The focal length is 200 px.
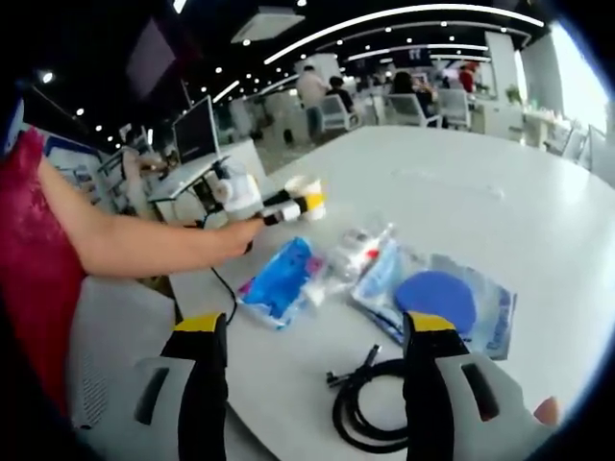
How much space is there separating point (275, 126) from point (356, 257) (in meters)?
5.04

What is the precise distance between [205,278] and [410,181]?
512 millimetres

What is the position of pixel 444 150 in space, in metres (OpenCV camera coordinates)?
(0.459, -0.264, 0.562)

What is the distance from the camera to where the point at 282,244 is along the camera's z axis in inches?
15.41

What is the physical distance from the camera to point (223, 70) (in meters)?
3.42

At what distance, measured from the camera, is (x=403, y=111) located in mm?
1903

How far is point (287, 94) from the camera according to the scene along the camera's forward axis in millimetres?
4111

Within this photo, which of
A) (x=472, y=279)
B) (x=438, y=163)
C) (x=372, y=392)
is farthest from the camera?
(x=438, y=163)

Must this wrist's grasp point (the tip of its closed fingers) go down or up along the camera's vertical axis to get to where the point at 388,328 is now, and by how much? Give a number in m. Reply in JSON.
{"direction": "down", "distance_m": 0.061}

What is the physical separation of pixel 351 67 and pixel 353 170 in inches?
137.64

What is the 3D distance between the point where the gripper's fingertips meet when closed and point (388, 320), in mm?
122

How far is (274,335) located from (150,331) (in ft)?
0.70

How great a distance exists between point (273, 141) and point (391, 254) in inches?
200.24

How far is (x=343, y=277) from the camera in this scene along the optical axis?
0.25 m

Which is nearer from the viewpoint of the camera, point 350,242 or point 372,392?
point 372,392

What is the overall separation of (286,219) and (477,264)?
0.32 metres

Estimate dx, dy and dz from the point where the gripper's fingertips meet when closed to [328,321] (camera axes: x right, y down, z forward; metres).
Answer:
(0.010, 0.064, 0.109)

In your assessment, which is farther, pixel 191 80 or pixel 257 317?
pixel 191 80

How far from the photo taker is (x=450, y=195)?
36.5 centimetres

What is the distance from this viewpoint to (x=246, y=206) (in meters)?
0.32

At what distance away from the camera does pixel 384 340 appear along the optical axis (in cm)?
19.5

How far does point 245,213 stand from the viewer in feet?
1.05

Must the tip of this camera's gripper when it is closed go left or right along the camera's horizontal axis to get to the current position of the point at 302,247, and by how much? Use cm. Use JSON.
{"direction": "left", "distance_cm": 2.5}

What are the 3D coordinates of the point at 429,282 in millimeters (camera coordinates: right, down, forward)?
(148, 71, 221)

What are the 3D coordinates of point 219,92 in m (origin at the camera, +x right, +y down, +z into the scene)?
(-2.189, -3.191, 3.733)

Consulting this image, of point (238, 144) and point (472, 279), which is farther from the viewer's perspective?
point (238, 144)

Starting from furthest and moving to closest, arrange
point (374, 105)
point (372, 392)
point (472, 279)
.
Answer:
point (374, 105) → point (472, 279) → point (372, 392)
